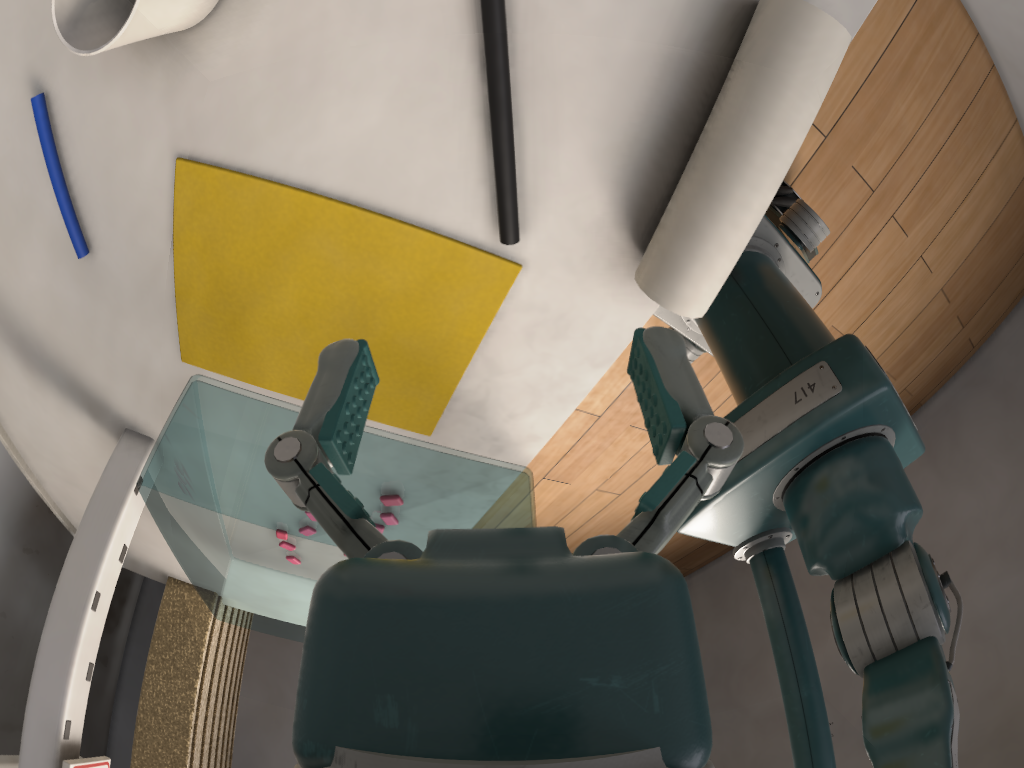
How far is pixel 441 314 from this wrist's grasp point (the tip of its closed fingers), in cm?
24.0

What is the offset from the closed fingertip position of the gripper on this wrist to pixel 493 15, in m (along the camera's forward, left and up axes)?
(0.068, 0.007, 0.194)

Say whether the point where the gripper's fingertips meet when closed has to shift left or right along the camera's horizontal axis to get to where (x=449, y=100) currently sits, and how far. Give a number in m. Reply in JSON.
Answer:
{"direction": "left", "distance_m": 0.035}

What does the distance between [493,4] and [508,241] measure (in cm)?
15.8

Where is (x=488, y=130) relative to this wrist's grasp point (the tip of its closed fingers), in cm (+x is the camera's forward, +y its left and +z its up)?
(13.1, 1.2, 15.1)

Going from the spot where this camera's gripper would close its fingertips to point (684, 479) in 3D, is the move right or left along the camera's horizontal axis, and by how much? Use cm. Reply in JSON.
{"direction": "right", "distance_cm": 3.6}

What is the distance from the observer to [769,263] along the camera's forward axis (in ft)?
1.921

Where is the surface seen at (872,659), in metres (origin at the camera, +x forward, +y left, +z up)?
(0.253, -0.323, -0.247)

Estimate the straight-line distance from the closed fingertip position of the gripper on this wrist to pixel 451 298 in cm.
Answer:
23.0

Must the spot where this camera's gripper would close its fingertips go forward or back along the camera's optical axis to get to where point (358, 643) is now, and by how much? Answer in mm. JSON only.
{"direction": "back", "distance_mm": 70}

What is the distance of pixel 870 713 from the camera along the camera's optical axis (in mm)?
208

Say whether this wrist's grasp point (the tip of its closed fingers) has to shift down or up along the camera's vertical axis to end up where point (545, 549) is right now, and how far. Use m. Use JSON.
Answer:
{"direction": "down", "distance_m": 0.033}

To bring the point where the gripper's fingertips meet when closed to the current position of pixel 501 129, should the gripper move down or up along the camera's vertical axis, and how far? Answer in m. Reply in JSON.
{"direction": "up", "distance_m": 0.144}

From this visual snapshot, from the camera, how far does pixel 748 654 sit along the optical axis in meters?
2.235

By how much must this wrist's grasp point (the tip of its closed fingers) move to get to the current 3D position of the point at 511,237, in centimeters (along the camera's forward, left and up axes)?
(17.3, -0.3, 9.1)

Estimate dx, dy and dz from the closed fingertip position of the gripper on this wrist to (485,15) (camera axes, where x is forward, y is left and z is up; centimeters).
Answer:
(6.9, 1.2, 19.5)

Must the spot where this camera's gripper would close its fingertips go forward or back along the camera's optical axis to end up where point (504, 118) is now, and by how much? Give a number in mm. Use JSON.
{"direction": "forward", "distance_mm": 114}

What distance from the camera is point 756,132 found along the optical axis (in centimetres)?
19.7
